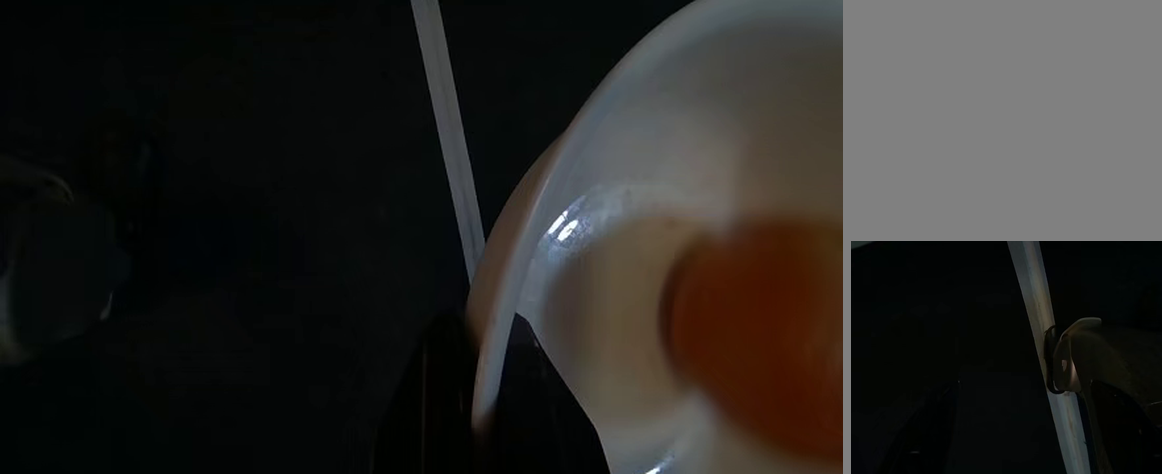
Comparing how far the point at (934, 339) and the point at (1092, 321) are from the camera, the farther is the point at (934, 339).
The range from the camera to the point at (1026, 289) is 0.512 meters.
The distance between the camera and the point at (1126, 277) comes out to 0.526 meters.
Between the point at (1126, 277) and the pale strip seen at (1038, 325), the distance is 0.238 meters.
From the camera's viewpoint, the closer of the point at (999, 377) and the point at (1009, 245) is the point at (1009, 245).
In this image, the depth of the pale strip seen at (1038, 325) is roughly 0.537 meters.
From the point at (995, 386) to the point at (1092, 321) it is 0.335 meters.
